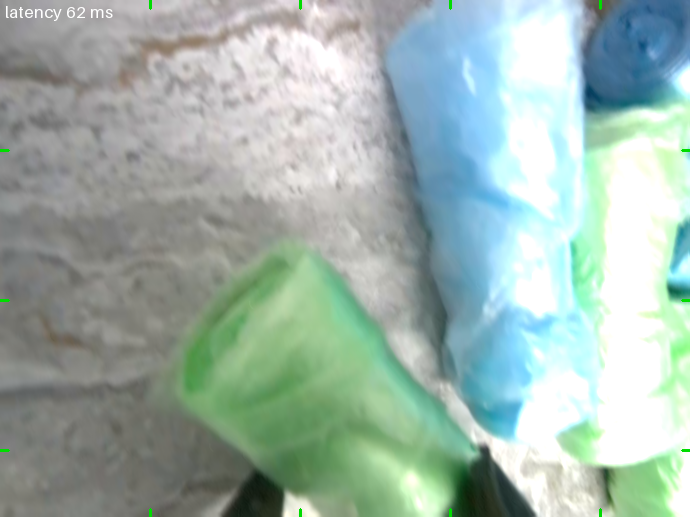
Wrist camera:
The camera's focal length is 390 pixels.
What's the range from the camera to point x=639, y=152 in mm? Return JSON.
{"estimate_mm": 92}
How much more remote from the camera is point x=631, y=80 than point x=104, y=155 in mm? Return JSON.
{"estimate_mm": 25}
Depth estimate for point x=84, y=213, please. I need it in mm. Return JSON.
{"estimate_mm": 82}
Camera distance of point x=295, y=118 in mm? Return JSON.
{"estimate_mm": 93}
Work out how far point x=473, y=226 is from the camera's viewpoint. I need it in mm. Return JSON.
{"estimate_mm": 84}
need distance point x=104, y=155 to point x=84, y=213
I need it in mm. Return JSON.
{"estimate_mm": 12}
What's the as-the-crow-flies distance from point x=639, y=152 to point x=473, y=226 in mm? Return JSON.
{"estimate_mm": 50}
